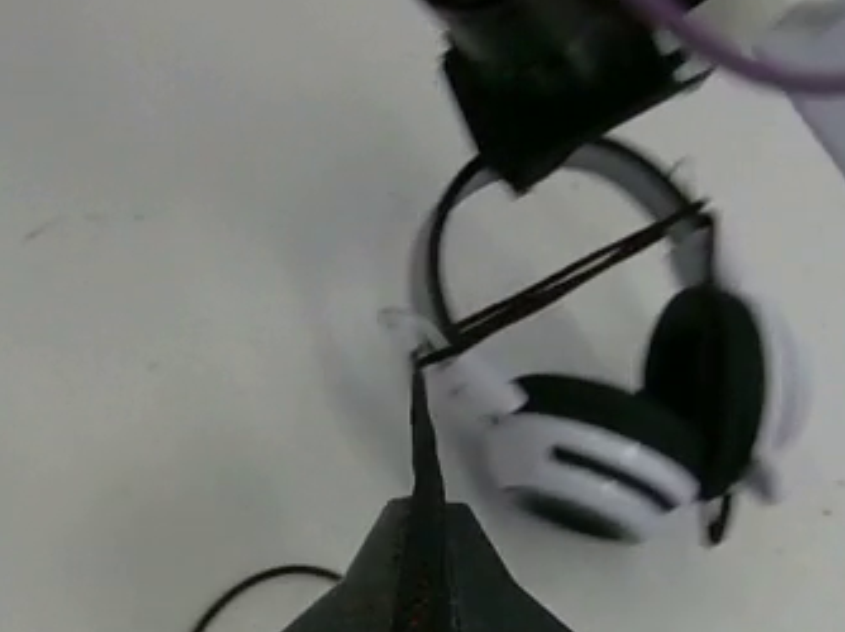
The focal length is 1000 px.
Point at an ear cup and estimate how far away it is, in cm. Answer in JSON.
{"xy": [707, 355], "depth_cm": 45.0}
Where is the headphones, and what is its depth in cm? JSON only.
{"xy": [588, 456], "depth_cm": 43.6}
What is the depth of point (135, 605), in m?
0.441
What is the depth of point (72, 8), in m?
0.594
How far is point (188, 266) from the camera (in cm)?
53.4
